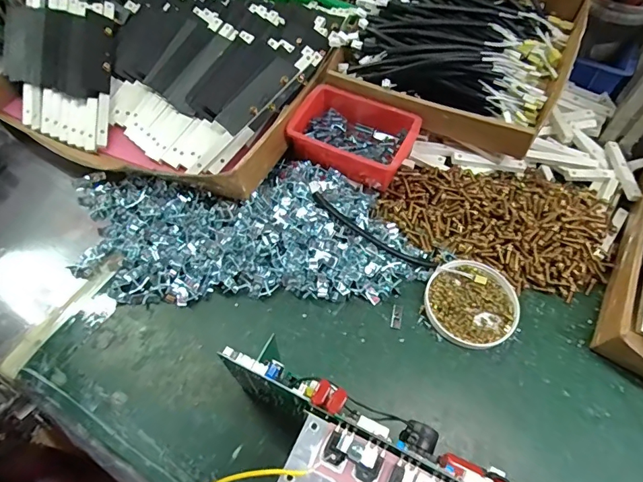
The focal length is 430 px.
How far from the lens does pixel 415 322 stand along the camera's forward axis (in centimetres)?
46.2

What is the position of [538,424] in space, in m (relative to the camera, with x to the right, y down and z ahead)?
(0.209, 0.177, 0.413)

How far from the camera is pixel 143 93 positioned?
1.991ft

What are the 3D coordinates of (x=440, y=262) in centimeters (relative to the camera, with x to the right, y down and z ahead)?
(13.7, 2.4, 49.3)

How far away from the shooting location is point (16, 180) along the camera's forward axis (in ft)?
2.012

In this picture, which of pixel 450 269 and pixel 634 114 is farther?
pixel 634 114

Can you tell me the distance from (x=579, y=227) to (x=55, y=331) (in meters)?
0.590

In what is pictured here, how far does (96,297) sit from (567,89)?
66.1 centimetres

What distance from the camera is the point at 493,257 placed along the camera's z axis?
49.8 centimetres

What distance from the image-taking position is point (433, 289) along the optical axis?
475mm

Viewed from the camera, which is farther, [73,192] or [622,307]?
[73,192]

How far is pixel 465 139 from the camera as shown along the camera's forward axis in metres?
0.523

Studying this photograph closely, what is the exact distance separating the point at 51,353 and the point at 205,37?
17.51 inches

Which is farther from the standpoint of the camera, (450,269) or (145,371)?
(450,269)

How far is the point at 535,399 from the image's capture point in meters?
0.424

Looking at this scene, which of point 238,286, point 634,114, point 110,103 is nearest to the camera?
point 238,286

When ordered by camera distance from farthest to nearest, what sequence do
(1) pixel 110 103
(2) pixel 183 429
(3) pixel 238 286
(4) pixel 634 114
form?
(1) pixel 110 103 → (4) pixel 634 114 → (3) pixel 238 286 → (2) pixel 183 429

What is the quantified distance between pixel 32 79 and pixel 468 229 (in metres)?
0.628

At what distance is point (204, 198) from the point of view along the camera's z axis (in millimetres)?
538

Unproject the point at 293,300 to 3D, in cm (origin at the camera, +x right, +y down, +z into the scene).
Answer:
(-3.1, 6.6, 47.6)

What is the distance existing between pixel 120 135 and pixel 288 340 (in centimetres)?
37.6

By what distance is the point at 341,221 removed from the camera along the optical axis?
0.493 meters

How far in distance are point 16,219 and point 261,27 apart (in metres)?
0.424
